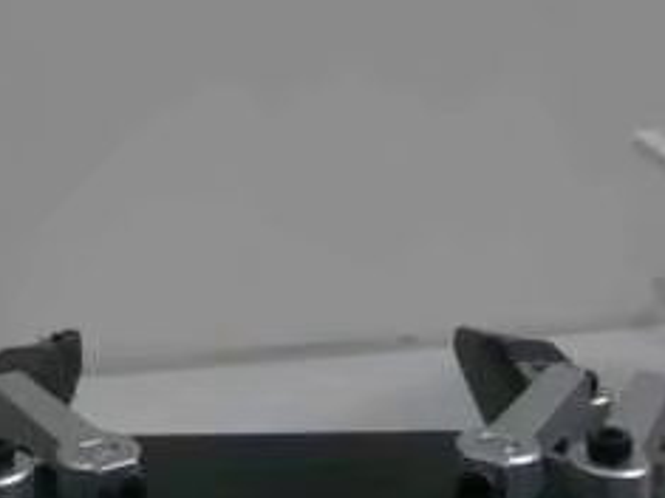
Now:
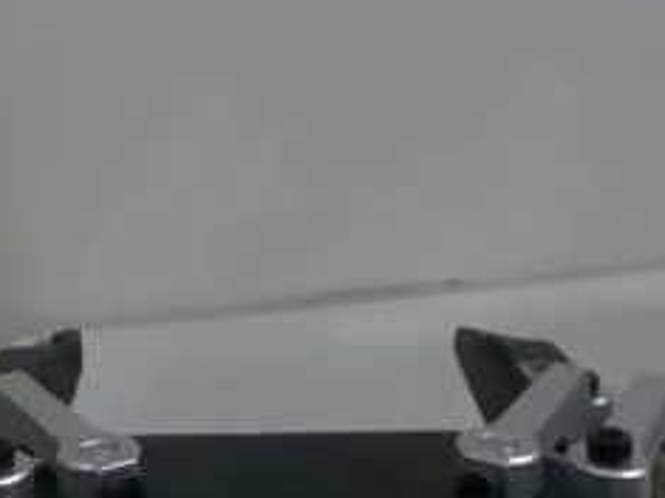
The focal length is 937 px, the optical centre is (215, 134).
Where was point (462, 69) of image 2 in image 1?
[413, 121]
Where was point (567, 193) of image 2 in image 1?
[518, 251]
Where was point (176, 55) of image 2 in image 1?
[121, 99]
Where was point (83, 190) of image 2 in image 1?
[22, 237]
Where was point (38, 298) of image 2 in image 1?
out of view
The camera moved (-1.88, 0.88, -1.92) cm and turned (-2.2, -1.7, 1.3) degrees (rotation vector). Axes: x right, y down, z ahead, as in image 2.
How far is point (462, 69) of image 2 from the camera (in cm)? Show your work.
In image 1: (413, 121)
Lens distortion: small
Without the rotation = (413, 121) rotated by (2.2, 1.7, -1.3) degrees = (442, 80)
Shift in x = 442 − 462 = -20 px
Pixels from centre = 442 − 215 = 227 px
Depth = (focal length × move right − pixels from centre × move ahead) ÷ shift = (937 × (-1.88) − 227 × (-1.92)) ÷ (-20) = (-1761.56 − (-435.84)) ÷ (-20) = -1325.72 ÷ (-20) = 66.3 cm
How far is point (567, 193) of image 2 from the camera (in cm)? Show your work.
In image 1: (518, 251)
Lens distortion: small
Without the rotation = (518, 251) rotated by (2.2, 1.7, -1.3) degrees = (550, 208)
Shift in x = 550 − 567 = -17 px
Pixels from centre = 550 − 215 = 335 px
Depth = (focal length × move right − pixels from centre × move ahead) ÷ shift = (937 × (-1.88) − 335 × (-1.92)) ÷ (-17) = (-1761.56 − (-643.2)) ÷ (-17) = -1118.36 ÷ (-17) = 65.8 cm
